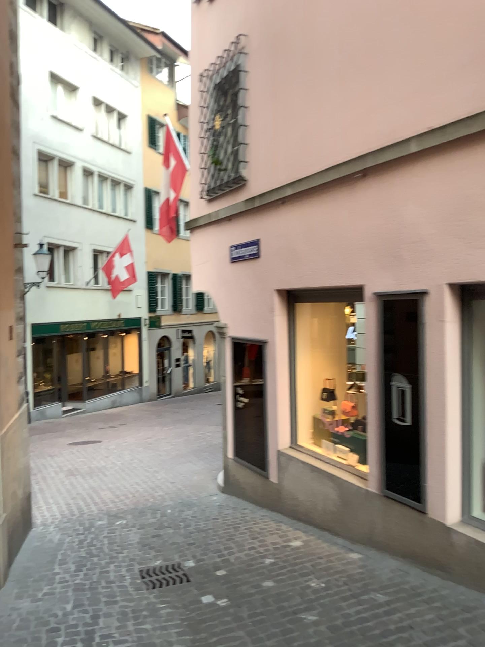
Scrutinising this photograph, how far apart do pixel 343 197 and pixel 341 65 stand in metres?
1.15

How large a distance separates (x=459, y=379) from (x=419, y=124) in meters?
1.89

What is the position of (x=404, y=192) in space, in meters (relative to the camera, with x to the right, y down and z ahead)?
(1.23, -0.99, 4.12)

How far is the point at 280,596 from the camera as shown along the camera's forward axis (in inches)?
151

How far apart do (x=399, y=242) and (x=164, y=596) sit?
3.20m

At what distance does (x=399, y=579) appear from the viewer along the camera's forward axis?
12.8ft

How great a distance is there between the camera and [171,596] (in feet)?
13.0

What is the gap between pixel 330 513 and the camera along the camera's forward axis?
4996 millimetres

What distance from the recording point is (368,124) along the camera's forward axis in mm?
4414

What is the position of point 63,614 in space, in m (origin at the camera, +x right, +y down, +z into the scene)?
(-1.25, 2.02, 3.72)

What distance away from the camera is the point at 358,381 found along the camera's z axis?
4707 millimetres

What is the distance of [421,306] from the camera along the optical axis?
13.0 ft

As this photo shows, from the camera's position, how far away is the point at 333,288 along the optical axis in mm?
4930

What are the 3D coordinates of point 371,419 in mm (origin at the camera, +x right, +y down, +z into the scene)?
(1071, 820, 4504)

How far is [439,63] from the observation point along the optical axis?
3791mm

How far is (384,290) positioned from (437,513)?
68.3 inches
